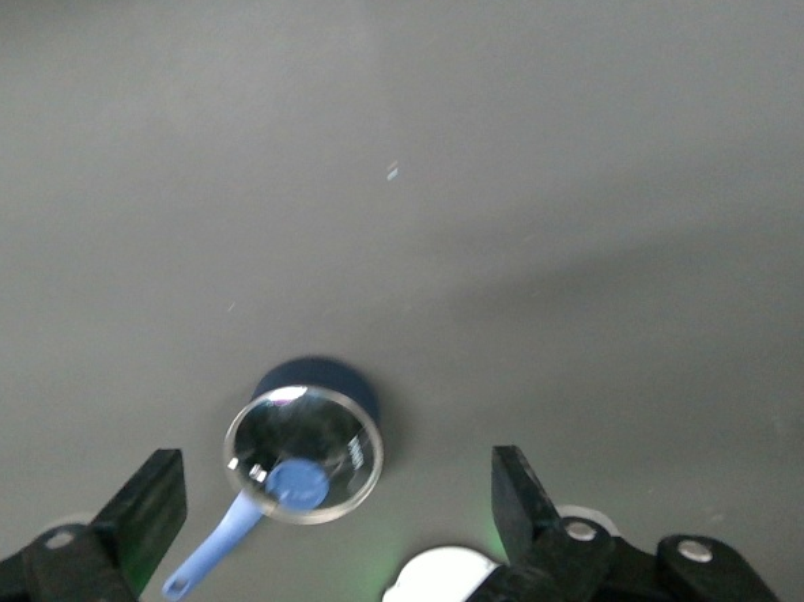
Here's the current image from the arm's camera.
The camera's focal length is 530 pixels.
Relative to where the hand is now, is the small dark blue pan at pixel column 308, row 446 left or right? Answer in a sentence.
The small dark blue pan at pixel column 308, row 446 lies to the gripper's left.
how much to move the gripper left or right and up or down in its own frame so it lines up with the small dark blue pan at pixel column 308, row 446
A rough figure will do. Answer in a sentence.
The sideways and vertical offset from the gripper's axis to the small dark blue pan at pixel column 308, row 446 is 6cm to the left and 15cm down.
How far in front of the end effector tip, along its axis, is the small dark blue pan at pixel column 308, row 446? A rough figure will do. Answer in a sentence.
Along where the gripper points, the separation between its tips and the small dark blue pan at pixel column 308, row 446 is 39cm.
